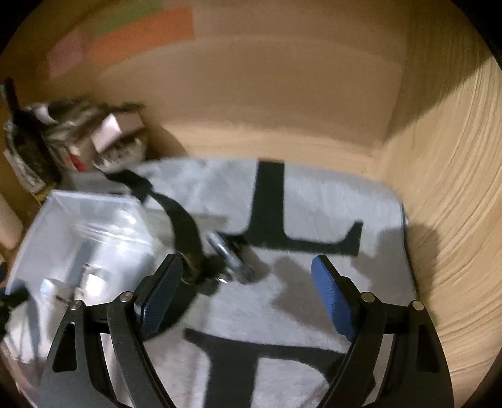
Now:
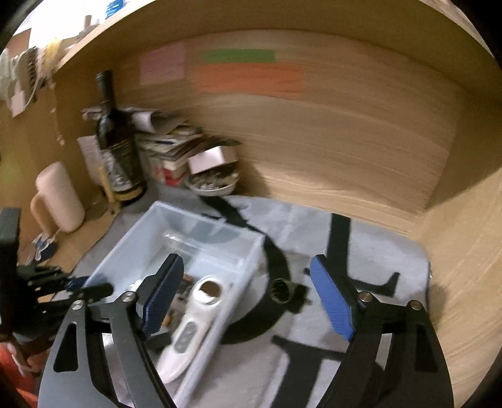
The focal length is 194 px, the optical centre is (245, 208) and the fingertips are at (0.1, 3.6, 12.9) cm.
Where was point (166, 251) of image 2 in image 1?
[79, 241]
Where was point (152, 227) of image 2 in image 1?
[55, 219]
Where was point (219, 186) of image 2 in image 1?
[124, 158]
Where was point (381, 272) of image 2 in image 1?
[335, 224]
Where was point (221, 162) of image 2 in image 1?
[120, 132]
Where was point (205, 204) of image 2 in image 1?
[114, 181]
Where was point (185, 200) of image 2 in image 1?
[96, 182]
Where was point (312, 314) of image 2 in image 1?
[235, 295]
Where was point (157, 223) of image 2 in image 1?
[59, 214]
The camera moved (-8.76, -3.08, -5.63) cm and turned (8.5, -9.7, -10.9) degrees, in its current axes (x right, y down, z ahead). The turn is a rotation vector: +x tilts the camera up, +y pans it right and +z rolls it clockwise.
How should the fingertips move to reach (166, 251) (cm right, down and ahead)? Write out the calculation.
Match in image 1: (79, 241)
Lens distortion: too large to triangulate
Depth by eye ≈ 28.7 cm
Right of the camera ≈ -12.5 cm
Down from the camera ≈ 6.9 cm
Offset = (right, down, depth) − fingertips = (-12.5, 6.9, 28.7) − (0.1, 3.6, 12.9) = (-12.6, 3.3, 15.8) cm
If I closed now, would that point be between the fingertips? no
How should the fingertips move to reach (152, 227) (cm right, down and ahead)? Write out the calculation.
Match in image 1: (55, 219)
Lens distortion: too large to triangulate
Depth by eye ≈ 26.2 cm
Right of the camera ≈ -13.7 cm
Down from the camera ≈ 2.8 cm
Offset = (right, down, depth) − fingertips = (-13.7, 2.8, 26.2) − (0.1, 3.6, 12.9) = (-13.8, -0.8, 13.3) cm
If I closed now, would that point be between the fingertips? no
